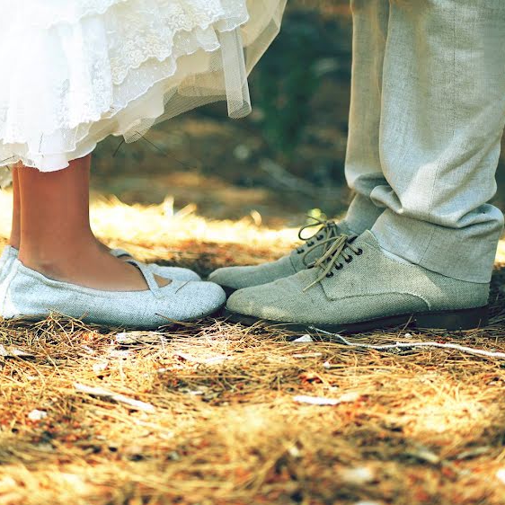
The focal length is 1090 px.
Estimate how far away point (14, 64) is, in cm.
111.5
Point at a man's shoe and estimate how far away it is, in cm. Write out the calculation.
Pixel: (362, 294)
Edges: (233, 294), (486, 294)
Size in the image = 486 - 233 = 253 px
True size ≈ 28.9 cm
Distance = focal length × true size / size in the image = 1090 × 28.9 / 253 = 124.5 cm
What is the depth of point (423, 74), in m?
1.188
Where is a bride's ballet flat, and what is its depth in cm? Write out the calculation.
Pixel: (107, 304)
Edges: (1, 296), (222, 304)
Size in the image = √((222 - 1)² + (304 - 296)²) = 221 px
True size ≈ 25.3 cm
Distance = focal length × true size / size in the image = 1090 × 25.3 / 221 = 124.8 cm
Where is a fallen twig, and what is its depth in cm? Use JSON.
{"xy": [459, 348], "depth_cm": 116.8}
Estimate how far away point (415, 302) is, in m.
1.232
